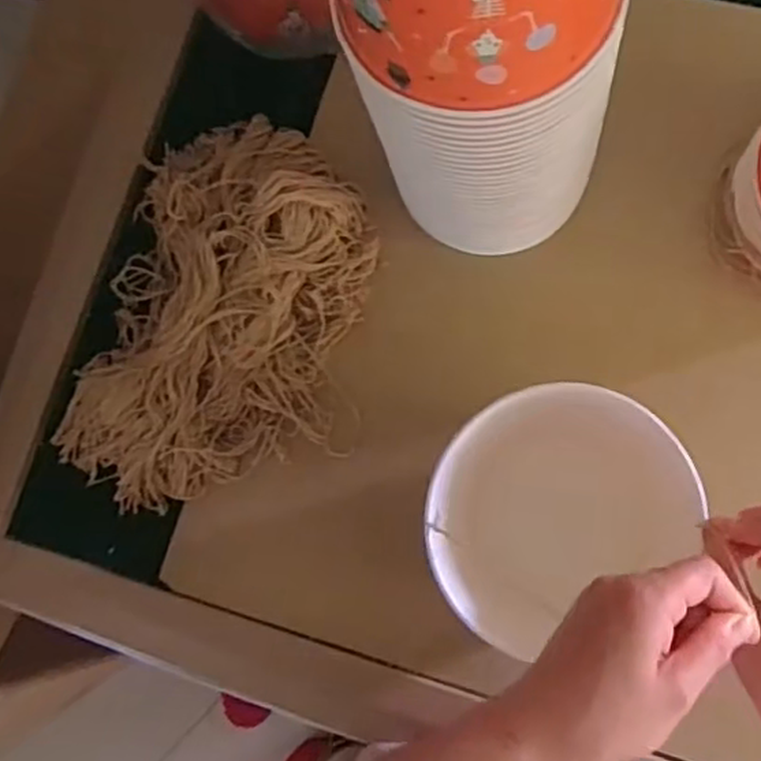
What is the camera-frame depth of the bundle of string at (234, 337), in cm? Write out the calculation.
Edge pixels: (264, 118), (126, 512)
Actual span across the line of sight: about 32.3 cm
Apparent span = sqrt((264 - 126)^2 + (512 - 118)^2) = 417 px
Focal length: about 780 px
Distance = focal length * actual span / apparent span = 780 * 32.3 / 417 = 60.4 cm
